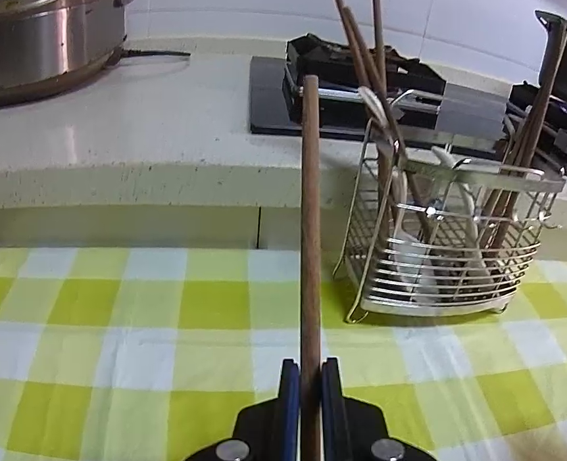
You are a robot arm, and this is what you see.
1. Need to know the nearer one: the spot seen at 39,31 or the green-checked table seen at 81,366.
The green-checked table.
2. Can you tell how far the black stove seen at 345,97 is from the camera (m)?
0.517 m.
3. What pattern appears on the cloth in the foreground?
A yellow-green and white check.
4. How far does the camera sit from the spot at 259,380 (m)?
0.266 m.
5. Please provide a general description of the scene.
The photograph shows a kitchen setting in which a dark gripper holds a slender wooden stick upright over a cloth-covered surface. A wire holder containing utensils stands to the right. Behind these lie a pale countertop, a black stove and part of a shiny metal vessel at the upper left.
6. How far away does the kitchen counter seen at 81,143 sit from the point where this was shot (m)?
0.352 m.
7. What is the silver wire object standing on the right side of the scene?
It is a metal wire basket used as a utensil holder.
